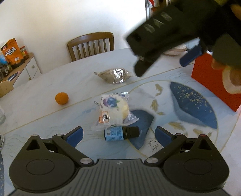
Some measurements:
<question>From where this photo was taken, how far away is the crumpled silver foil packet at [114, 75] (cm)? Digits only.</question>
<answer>29.5</answer>
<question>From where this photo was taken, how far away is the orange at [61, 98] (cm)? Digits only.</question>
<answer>26.7</answer>
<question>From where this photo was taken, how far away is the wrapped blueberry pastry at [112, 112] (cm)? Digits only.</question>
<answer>19.3</answer>
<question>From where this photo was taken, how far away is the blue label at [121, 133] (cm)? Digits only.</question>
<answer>18.5</answer>
